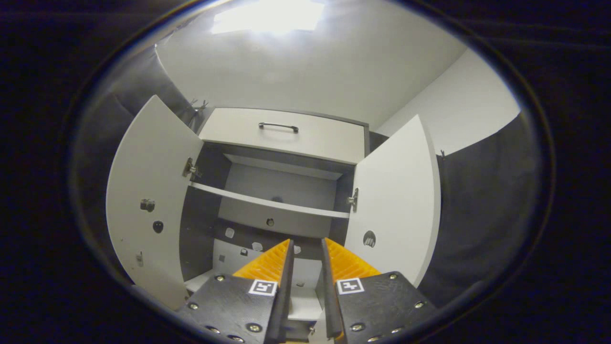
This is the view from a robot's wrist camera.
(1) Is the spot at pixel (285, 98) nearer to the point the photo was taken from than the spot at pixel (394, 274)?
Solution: Nope.
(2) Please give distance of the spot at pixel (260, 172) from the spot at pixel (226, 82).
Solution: 1.77 m.
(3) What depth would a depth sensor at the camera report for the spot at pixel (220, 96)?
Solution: 1.68 m.
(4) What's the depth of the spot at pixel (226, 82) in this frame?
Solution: 1.45 m.
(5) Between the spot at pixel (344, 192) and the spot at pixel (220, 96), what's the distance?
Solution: 2.26 m.
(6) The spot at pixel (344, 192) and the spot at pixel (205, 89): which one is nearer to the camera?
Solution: The spot at pixel (344, 192).
